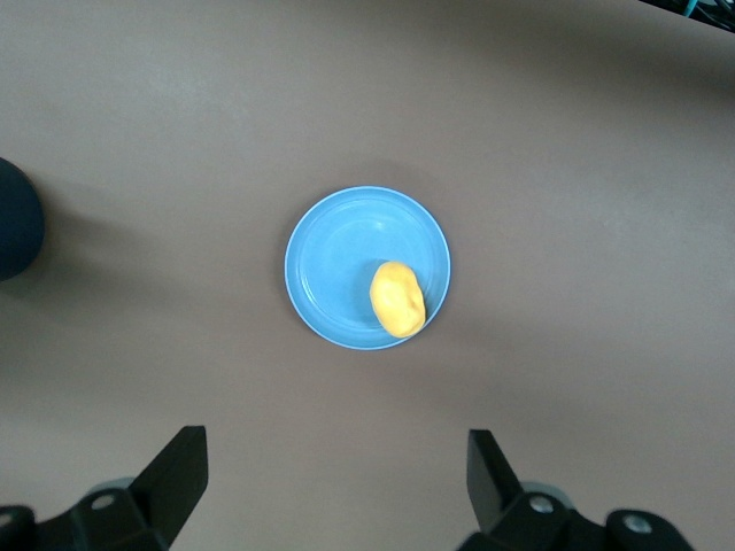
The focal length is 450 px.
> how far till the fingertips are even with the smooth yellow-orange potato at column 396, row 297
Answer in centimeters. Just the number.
34.2
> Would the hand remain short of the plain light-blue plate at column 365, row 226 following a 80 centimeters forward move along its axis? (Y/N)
N
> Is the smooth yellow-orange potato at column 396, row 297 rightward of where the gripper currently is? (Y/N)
Y
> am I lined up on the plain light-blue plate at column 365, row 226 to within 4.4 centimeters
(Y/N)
N
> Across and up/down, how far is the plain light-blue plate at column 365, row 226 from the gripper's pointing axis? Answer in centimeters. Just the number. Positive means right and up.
(0.9, 7.7)
